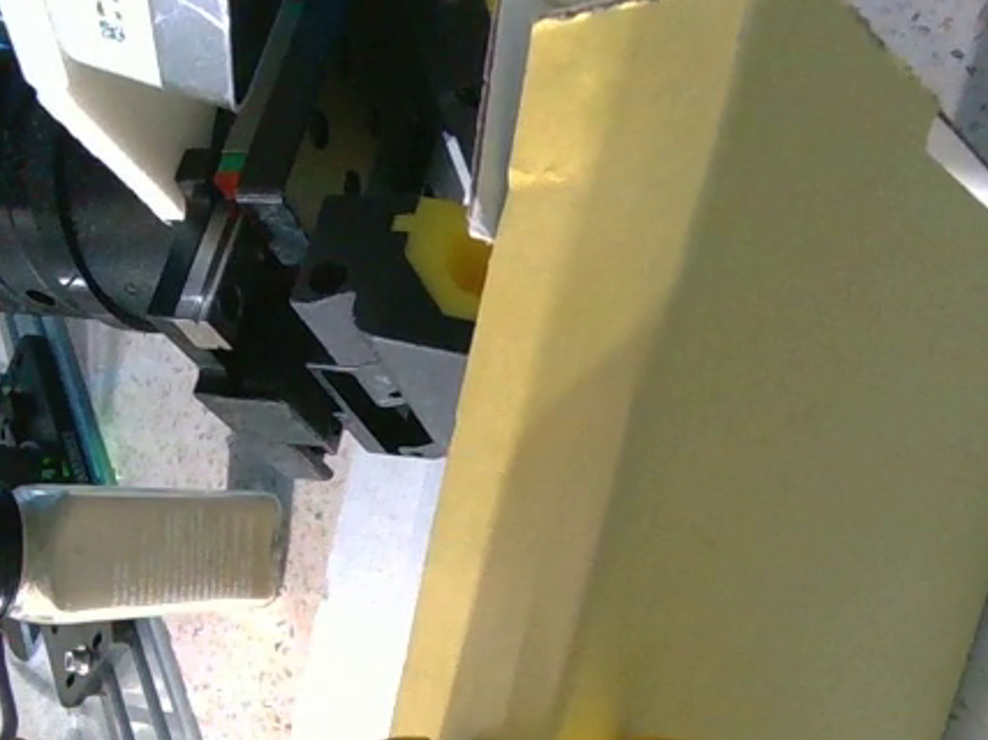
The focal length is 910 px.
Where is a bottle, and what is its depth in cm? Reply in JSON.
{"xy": [33, 553], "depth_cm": 27.2}
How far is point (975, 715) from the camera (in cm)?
17.8
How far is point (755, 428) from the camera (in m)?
0.095
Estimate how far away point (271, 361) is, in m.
0.162
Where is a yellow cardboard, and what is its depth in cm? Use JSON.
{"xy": [769, 352], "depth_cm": 9.3}
